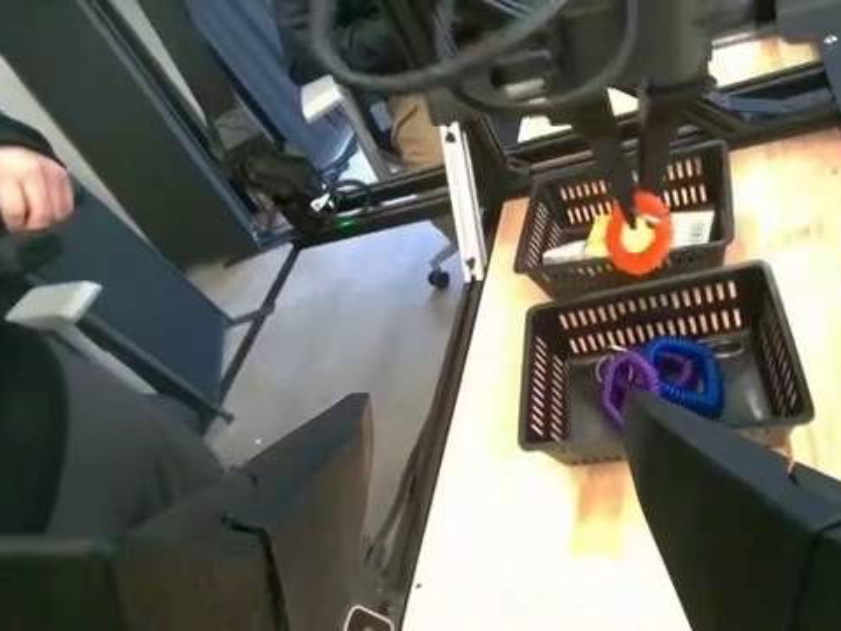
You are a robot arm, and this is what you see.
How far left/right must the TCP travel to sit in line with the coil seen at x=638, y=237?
right: 8.9 centimetres

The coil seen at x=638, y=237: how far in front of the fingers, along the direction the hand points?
approximately 21.1 centimetres

